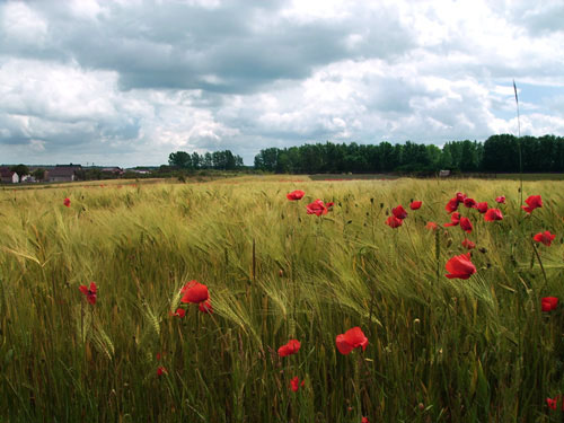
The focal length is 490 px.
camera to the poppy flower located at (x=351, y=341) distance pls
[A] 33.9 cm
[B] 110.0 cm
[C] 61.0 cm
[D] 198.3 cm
[B] 110.0 cm
